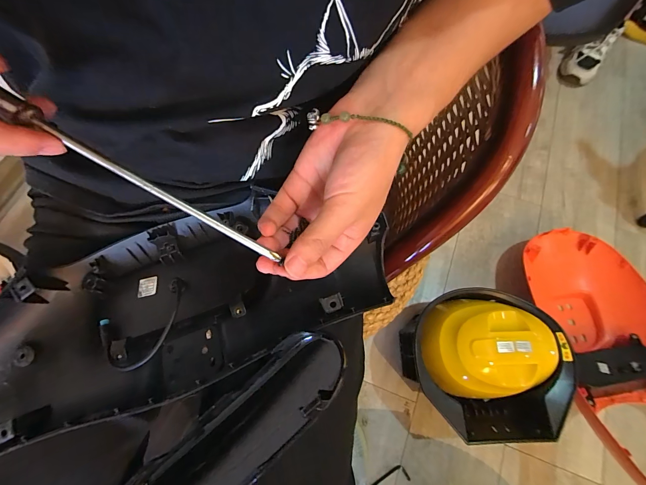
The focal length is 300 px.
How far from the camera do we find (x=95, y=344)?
279mm

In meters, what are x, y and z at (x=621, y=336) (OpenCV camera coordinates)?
(0.673, 0.212, 0.687)

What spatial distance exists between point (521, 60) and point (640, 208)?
90.0cm

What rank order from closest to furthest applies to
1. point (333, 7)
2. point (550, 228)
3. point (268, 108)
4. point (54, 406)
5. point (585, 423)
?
1. point (333, 7)
2. point (268, 108)
3. point (54, 406)
4. point (585, 423)
5. point (550, 228)

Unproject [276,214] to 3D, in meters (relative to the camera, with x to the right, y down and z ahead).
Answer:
(-0.035, -0.021, 0.228)

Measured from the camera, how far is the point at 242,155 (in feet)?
0.83

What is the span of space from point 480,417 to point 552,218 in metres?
0.57

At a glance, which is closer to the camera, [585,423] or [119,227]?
[119,227]

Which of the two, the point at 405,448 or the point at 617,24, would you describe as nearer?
the point at 405,448

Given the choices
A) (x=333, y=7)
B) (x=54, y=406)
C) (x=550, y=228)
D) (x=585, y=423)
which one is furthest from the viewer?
(x=550, y=228)

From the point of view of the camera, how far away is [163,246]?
0.979 ft

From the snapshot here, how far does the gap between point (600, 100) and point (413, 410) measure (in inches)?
42.86

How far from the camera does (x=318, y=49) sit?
202 mm

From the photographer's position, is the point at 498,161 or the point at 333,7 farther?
the point at 498,161

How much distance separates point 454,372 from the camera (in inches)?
23.03

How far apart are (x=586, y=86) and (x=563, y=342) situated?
2.885 ft

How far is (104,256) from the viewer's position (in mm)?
290

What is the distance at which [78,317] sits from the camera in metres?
0.29

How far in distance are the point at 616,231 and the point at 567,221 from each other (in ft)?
0.41

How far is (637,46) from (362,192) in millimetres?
1422

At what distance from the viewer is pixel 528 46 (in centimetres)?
26.7

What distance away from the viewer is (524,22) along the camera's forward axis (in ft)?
0.71

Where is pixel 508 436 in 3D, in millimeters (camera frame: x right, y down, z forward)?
(344, 359, 565)
